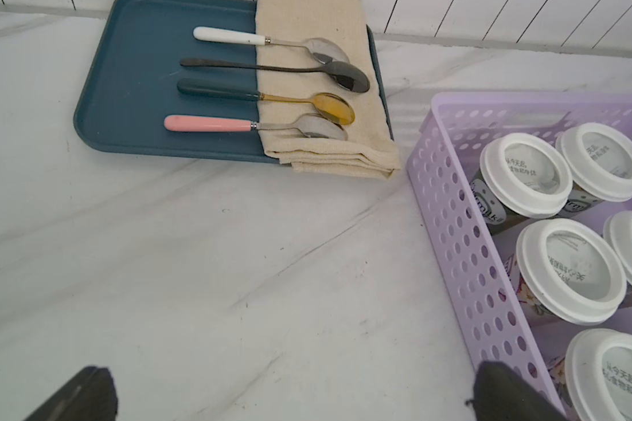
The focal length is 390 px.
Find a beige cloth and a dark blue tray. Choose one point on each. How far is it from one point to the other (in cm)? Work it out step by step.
Beige cloth: pixel (300, 14), depth ≈ 46.2 cm
Dark blue tray: pixel (128, 97), depth ≈ 38.7 cm
Difference across the image ≈ 20.6 cm
Depth difference = 46.2 - 38.7 = 7.5 cm
Total distance = √(difference across the image² + depth difference²) = √(20.6² + 7.5²) = 21.9 cm
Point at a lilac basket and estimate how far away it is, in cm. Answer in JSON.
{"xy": [483, 293], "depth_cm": 28.1}
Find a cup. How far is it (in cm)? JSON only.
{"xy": [522, 183], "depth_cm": 29.4}
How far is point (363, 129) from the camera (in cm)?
39.8
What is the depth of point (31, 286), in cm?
28.4
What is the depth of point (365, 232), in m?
0.351
